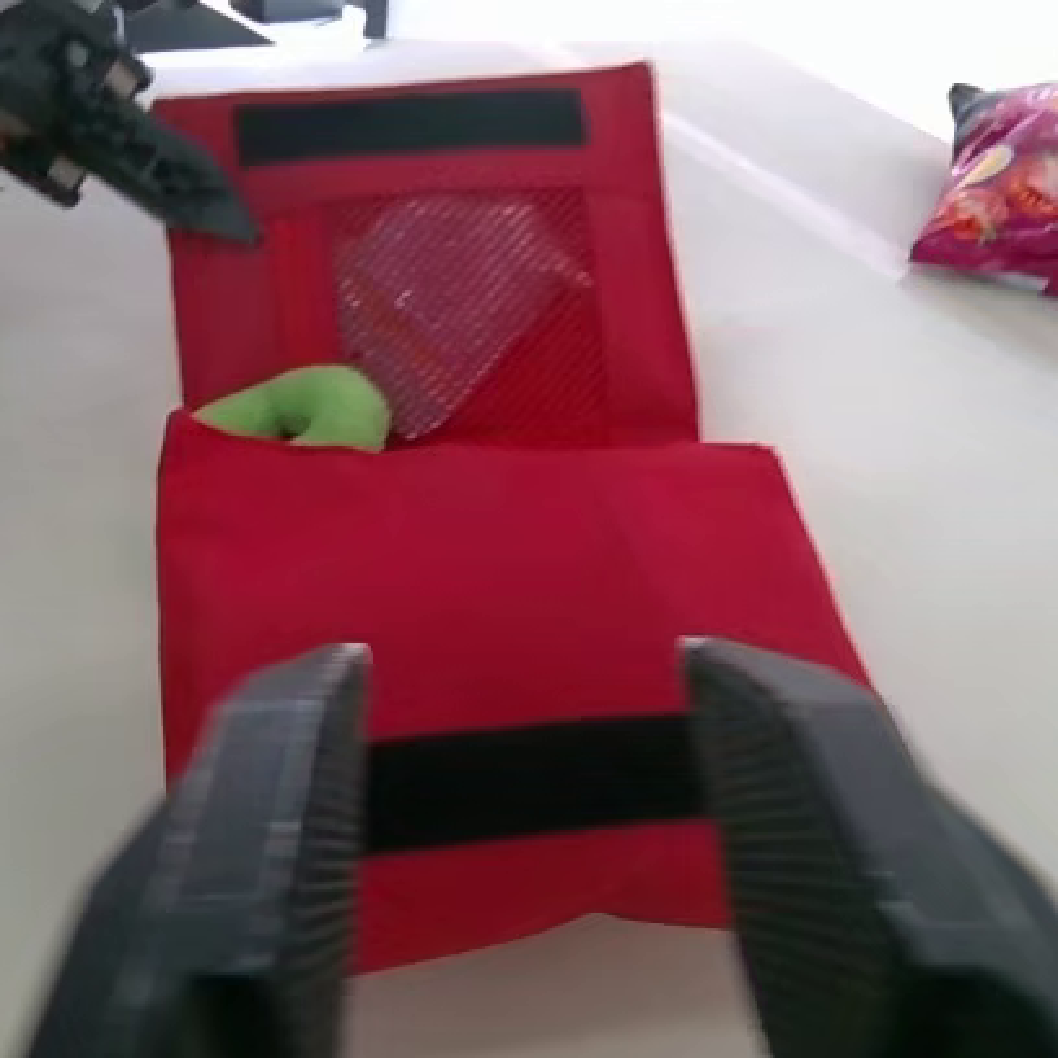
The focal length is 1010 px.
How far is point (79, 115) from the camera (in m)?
0.340
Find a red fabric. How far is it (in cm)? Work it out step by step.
Position in the image: (493, 283)
Edges: (174, 287), (671, 251)
Span in the image = sqrt((671 - 174)^2 + (287 - 251)^2) = 498 px
Real span ≈ 18.1 cm
Depth = focal length * real span / span in the image = 1010 * 18.1 / 498 = 36.7 cm
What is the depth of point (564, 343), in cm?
36.3
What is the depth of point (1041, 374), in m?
0.467
